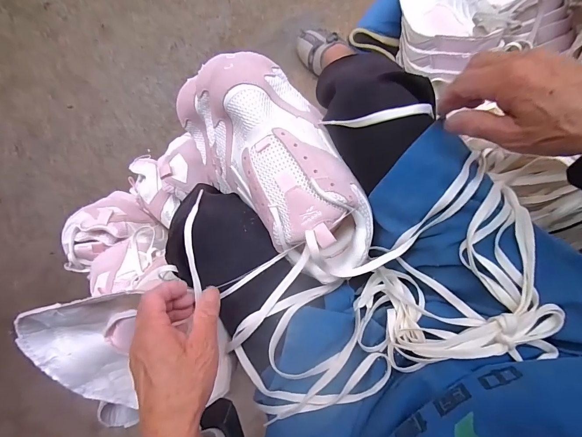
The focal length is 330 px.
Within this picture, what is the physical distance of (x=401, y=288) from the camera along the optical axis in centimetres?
35.7

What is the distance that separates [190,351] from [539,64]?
1.088 ft

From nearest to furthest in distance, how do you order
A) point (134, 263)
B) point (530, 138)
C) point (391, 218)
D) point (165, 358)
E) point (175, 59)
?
point (530, 138) < point (165, 358) < point (391, 218) < point (134, 263) < point (175, 59)

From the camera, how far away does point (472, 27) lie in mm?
563

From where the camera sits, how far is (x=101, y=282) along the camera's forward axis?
50.8 cm

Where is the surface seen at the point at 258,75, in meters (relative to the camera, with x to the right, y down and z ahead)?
(-0.033, -0.145, 0.340)

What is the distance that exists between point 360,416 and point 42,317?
0.322 m

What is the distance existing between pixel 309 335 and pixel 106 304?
20.7 centimetres

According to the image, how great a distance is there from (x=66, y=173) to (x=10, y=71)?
311mm

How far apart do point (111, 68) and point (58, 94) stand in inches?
6.25

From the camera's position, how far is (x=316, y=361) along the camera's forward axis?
0.333 metres

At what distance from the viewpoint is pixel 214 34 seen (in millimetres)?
786

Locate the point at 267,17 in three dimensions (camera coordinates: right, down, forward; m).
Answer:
(-0.053, -0.464, 0.773)

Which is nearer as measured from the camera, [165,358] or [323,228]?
[165,358]

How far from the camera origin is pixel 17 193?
2.747ft

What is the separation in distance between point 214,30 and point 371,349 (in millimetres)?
773

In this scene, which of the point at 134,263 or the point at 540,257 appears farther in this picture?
the point at 134,263

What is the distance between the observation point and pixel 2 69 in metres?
0.861

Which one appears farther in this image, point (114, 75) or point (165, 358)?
point (114, 75)

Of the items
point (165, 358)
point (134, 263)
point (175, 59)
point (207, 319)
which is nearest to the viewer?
point (165, 358)

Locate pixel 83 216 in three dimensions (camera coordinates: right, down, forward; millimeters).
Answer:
(-329, -2, 529)

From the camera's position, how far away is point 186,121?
1.403ft

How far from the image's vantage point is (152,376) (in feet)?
0.849
